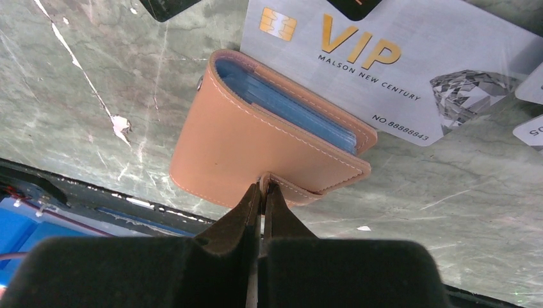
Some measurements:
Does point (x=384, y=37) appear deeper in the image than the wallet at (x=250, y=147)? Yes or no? No
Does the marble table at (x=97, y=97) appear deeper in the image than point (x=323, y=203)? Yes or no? No
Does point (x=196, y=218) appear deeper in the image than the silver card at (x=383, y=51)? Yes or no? Yes
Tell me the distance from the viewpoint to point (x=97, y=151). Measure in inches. It's about 8.3 inches away.
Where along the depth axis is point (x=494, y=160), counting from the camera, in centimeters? Roughly 11.4 centimeters from the viewpoint.
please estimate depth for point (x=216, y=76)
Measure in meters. Close to 0.097 meters.
